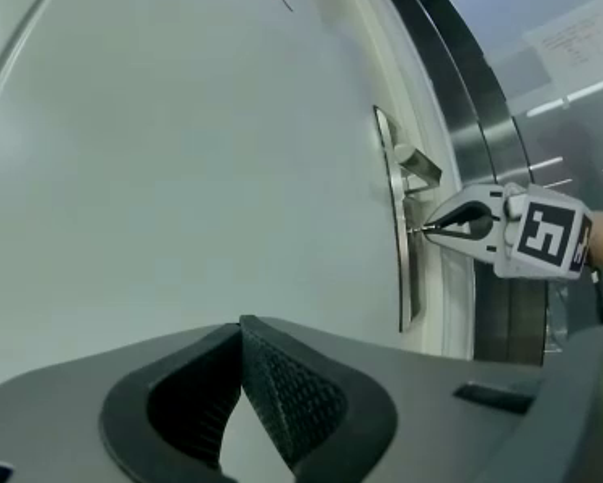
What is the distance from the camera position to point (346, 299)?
0.834ft

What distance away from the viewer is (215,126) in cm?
16.1

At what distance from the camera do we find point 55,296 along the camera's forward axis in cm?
8.6

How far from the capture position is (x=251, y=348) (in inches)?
3.94

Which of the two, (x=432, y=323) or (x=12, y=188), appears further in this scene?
(x=432, y=323)

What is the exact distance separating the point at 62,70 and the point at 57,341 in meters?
0.167

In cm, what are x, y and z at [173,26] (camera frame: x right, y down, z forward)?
(-9.7, -18.0, 13.5)

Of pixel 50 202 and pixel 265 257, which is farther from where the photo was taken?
pixel 265 257

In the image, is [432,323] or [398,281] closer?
[398,281]

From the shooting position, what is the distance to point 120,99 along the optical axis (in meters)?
0.110

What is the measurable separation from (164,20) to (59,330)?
243 millimetres

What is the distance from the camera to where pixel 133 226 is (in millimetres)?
118

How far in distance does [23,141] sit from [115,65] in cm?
8.2

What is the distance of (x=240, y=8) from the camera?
188 millimetres

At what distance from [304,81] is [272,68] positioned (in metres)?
0.048

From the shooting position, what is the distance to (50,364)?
8.0 centimetres

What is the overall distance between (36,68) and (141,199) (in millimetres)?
115

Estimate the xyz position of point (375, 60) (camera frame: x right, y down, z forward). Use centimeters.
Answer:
(16.9, -35.1, 41.6)

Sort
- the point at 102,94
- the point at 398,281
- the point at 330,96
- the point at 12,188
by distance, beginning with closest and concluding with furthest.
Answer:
the point at 12,188 < the point at 102,94 < the point at 330,96 < the point at 398,281

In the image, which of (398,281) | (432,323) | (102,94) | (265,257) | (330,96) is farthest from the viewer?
(432,323)

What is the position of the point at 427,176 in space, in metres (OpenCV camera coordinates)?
(0.163, -0.077, 0.300)

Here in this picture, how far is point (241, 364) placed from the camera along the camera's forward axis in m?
0.105

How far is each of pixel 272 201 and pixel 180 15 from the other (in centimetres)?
19.0
